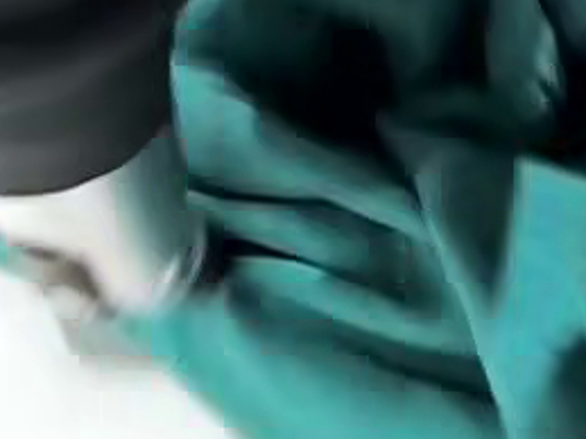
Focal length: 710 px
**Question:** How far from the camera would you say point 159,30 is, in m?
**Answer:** About 0.067 m

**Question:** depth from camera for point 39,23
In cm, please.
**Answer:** About 5.8 cm

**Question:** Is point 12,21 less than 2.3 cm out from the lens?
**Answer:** Nope

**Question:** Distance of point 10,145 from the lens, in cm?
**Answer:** About 7.3 cm

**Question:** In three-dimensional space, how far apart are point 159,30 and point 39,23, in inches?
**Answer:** About 0.5 in

